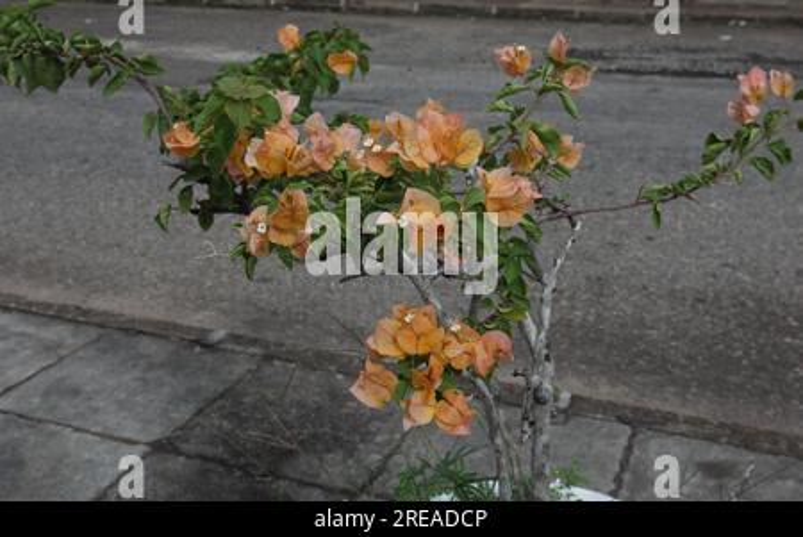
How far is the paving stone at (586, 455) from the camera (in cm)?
354.3
